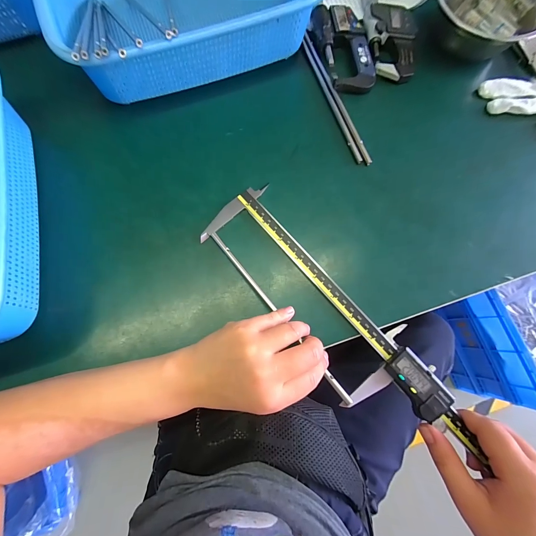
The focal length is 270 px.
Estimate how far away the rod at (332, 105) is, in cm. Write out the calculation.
Edges: (303, 39), (362, 163)
Real span ≈ 15.7 cm
Apparent span = √((362 − 303)² + (163 − 39)²) = 137 px
Depth = focal length × real span ÷ apparent span = 270 × 15.7 ÷ 137 = 30.9 cm
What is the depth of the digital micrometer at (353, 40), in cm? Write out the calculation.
Edges: (321, 4), (364, 93)
Real span ≈ 11.7 cm
Apparent span = √((364 − 321)² + (93 − 4)²) = 99 px
Depth = focal length × real span ÷ apparent span = 270 × 11.7 ÷ 99 = 31.9 cm
